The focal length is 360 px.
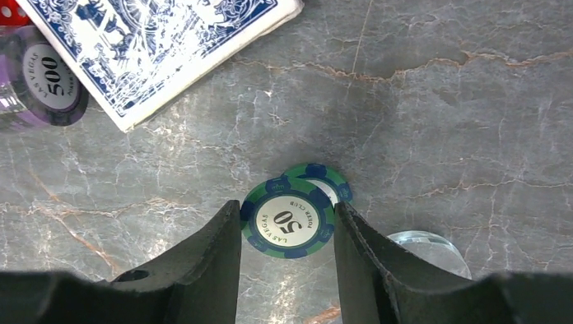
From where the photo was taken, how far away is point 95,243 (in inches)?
7.84

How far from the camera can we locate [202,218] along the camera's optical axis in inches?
7.30

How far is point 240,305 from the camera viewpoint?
0.204 meters

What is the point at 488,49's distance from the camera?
0.142m

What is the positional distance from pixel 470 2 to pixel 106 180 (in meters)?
0.184

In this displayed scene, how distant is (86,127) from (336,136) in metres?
0.121

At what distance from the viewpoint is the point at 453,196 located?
0.545ft

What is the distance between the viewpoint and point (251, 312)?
0.205m

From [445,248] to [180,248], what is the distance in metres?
0.133

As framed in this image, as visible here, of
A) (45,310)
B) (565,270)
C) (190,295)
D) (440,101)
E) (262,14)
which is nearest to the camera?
(45,310)

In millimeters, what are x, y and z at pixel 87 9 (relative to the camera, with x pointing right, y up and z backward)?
(-75, 57, -135)

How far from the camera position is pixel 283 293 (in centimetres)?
19.8

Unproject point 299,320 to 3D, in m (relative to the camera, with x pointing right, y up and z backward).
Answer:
(0.007, -0.092, -0.204)

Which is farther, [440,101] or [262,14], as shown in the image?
[440,101]

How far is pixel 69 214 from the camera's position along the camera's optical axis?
194 mm

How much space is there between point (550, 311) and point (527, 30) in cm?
14.4

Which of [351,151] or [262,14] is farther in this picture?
[351,151]
